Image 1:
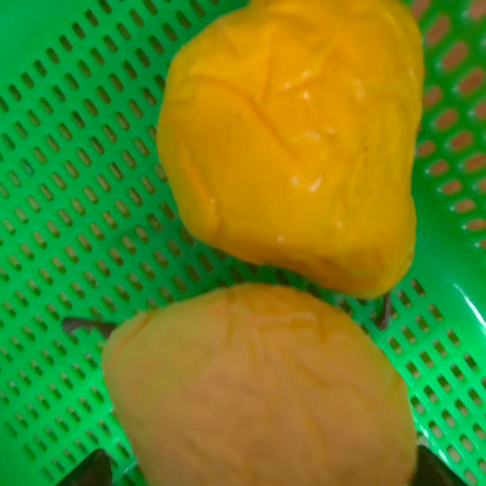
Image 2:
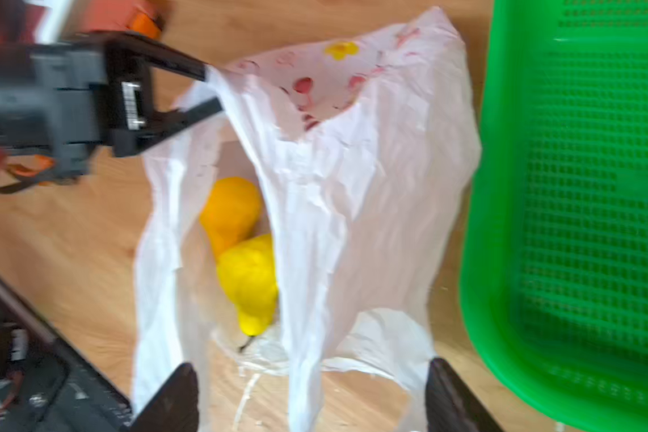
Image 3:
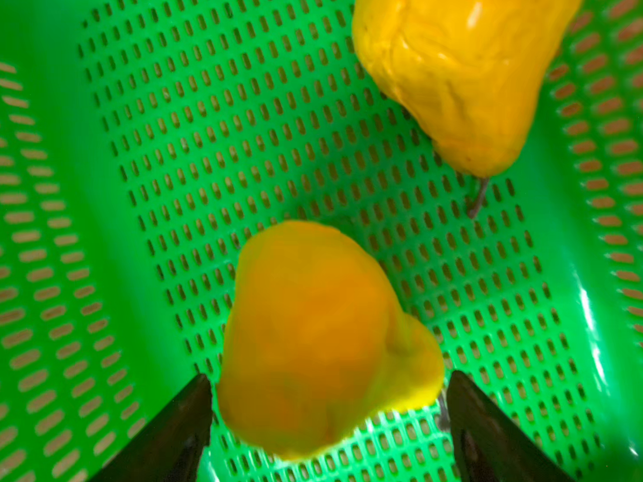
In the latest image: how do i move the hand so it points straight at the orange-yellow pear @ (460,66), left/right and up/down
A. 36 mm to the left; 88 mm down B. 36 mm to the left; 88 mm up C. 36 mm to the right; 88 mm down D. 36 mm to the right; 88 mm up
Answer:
D.
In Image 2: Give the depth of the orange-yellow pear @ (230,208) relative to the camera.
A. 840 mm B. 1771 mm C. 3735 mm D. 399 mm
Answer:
D.
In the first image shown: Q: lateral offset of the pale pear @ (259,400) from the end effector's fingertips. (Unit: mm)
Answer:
1 mm to the left.
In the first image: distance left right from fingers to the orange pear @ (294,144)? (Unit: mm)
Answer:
7 mm to the right.
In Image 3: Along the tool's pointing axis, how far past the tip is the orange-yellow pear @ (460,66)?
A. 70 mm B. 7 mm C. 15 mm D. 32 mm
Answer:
D.
